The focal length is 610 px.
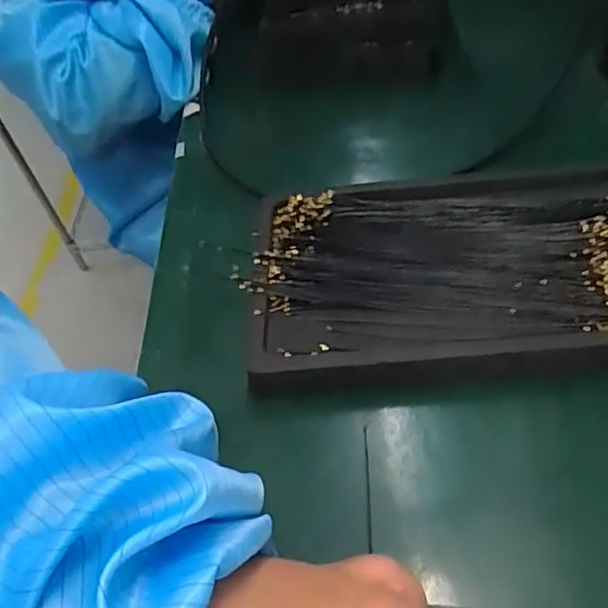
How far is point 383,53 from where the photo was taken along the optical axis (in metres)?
0.556

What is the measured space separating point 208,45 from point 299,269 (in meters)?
0.304

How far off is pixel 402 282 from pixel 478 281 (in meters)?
0.044

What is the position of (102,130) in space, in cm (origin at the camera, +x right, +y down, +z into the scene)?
(-19.7, -16.8, 64.0)

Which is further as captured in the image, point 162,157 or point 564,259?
point 162,157

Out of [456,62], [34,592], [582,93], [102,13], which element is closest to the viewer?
[34,592]

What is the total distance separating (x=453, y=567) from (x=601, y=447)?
3.59 inches

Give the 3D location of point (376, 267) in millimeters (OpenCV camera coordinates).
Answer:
(44, -21, 371)

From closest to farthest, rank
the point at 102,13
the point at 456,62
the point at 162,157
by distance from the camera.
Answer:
the point at 456,62 < the point at 102,13 < the point at 162,157

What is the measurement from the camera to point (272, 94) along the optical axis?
587 millimetres

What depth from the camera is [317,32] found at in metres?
0.560

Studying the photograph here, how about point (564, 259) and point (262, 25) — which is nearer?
point (564, 259)

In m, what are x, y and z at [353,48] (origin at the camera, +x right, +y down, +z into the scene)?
(0.044, -0.221, 0.558)

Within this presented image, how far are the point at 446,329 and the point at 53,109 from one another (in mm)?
456

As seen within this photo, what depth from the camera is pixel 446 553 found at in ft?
0.903

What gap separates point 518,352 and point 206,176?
0.977 ft

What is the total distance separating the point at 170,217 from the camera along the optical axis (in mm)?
467

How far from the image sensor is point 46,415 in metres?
0.202

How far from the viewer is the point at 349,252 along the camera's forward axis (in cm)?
38.4

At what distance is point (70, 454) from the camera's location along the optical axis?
208 millimetres

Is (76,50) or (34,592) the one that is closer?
(34,592)

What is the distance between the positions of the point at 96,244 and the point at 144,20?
1090 millimetres

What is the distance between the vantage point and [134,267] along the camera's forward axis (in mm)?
1619
